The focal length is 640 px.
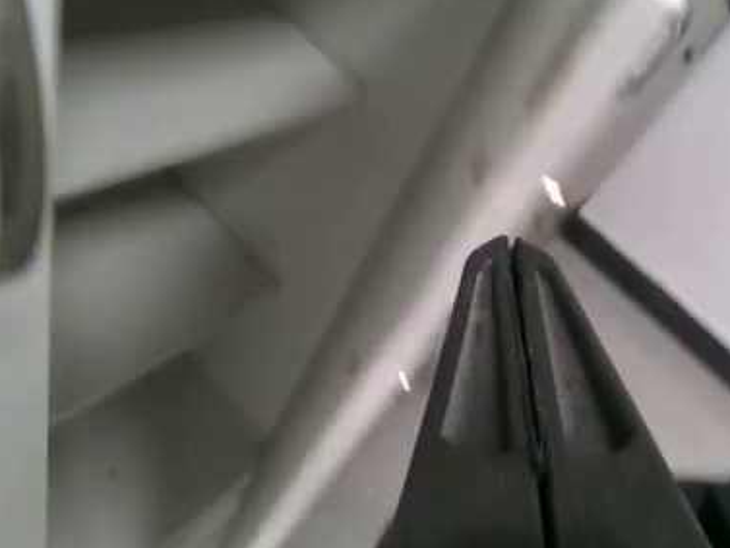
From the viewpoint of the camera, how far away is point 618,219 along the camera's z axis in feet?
3.728

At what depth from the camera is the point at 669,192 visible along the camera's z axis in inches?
41.52

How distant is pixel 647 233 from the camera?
111.7 centimetres

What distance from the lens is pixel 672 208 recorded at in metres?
1.064
